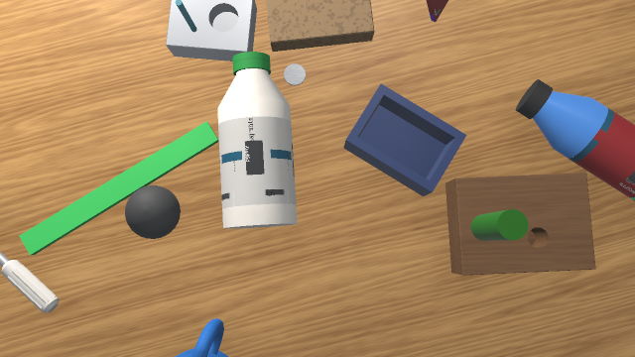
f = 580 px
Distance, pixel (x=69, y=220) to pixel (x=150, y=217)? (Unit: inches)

3.3 inches

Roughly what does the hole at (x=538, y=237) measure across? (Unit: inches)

0.6 inches

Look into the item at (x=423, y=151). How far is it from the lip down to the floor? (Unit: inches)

1.3 inches

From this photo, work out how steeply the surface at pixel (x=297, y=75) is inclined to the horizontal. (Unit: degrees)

0°

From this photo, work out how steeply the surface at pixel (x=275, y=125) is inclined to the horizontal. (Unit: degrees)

38°

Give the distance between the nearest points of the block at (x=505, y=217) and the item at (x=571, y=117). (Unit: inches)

0.3 inches

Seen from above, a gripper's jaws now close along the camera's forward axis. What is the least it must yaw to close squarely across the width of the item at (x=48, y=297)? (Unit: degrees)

41°

